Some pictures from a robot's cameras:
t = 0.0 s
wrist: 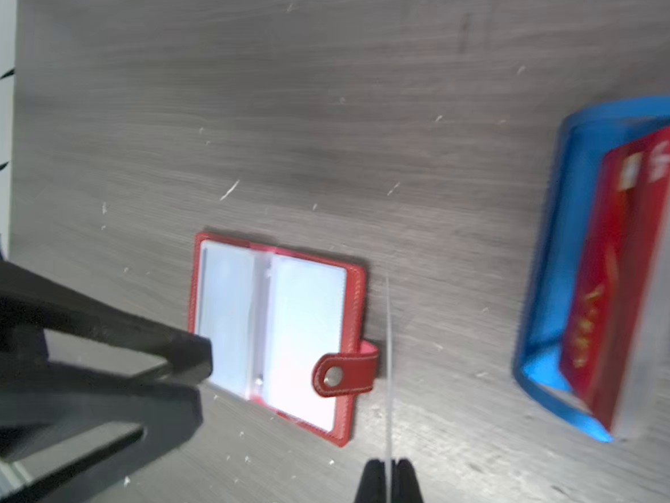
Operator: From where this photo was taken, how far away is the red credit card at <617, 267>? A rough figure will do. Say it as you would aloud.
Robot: Eleven centimetres.
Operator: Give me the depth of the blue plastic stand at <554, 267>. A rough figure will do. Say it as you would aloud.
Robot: Fifteen centimetres.
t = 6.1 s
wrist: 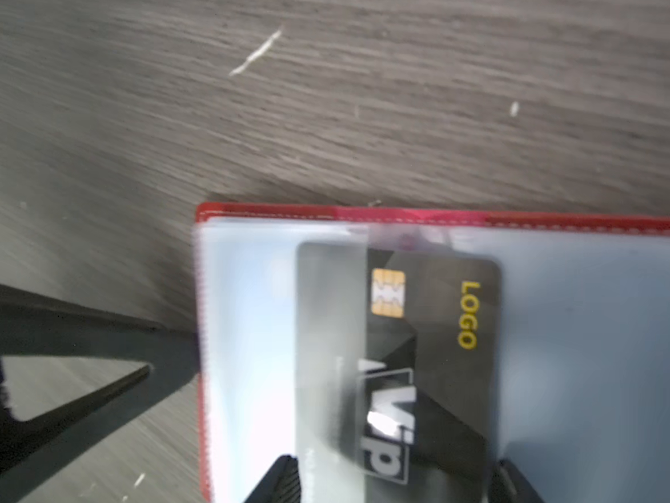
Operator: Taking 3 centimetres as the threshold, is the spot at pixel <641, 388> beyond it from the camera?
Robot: Yes.
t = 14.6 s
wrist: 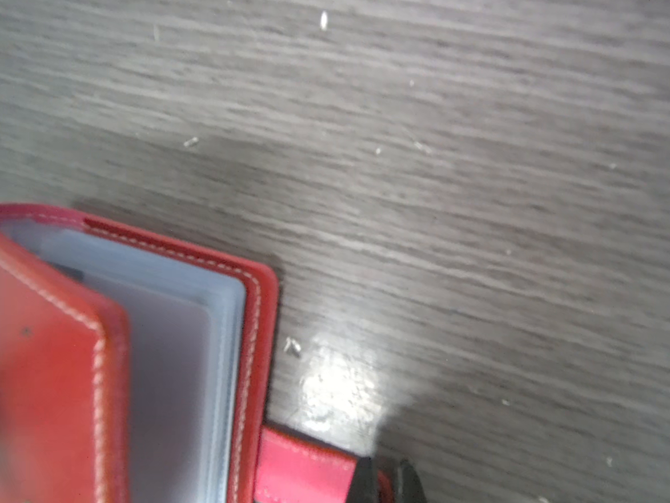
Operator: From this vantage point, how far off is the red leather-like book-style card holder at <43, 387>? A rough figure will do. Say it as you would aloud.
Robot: Eight centimetres.
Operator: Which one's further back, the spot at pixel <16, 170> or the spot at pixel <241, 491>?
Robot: The spot at pixel <16, 170>.
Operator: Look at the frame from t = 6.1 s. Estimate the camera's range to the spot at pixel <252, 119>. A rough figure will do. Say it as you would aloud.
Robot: Thirteen centimetres.
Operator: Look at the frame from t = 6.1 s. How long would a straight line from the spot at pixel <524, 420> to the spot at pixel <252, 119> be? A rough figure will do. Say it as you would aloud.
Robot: Eleven centimetres.
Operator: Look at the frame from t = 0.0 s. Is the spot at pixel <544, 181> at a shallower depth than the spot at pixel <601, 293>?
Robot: No.
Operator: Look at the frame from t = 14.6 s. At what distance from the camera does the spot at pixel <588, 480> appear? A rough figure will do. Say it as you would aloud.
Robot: Seven centimetres.
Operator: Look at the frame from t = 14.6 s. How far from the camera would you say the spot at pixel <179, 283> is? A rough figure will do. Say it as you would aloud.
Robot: Ten centimetres.
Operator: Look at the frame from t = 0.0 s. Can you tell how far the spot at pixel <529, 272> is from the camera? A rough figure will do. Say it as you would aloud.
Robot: Seventeen centimetres.
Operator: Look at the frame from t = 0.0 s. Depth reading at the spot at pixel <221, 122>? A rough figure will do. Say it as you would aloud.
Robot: Thirty-two centimetres.
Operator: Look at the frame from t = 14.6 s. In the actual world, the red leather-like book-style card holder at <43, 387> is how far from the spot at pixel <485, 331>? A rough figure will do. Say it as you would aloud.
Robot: Nine centimetres.
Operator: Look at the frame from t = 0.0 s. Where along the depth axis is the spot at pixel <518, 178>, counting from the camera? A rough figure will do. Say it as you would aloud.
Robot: Seventeen centimetres.
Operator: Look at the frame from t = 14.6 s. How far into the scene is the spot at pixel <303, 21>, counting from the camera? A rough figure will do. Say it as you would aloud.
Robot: Eight centimetres.
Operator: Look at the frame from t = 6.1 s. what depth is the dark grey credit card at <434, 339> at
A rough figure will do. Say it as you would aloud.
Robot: Nine centimetres.
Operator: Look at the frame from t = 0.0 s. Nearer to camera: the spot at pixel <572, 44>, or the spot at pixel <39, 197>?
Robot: The spot at pixel <572, 44>.
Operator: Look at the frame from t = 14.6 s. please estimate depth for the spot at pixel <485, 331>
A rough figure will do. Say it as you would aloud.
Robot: Eight centimetres.
